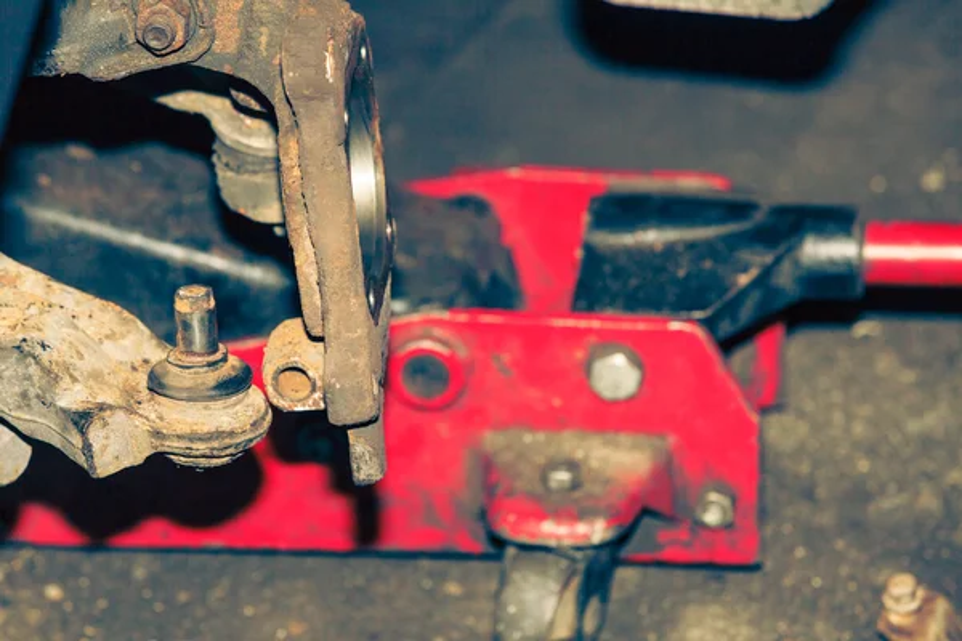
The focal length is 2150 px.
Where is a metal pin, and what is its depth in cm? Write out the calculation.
Position in the image: (196, 319)
Opposite edges: (191, 286), (199, 353)
Size in the image = √((199 - 191)² + (353 - 286)²) = 67 px
Real size ≈ 2.5 cm
Depth = focal length · real size / size in the image = 2150 · 2.5 / 67 = 80.2 cm
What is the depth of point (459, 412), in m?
0.959
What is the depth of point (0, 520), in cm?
99.1
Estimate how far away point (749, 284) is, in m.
0.972
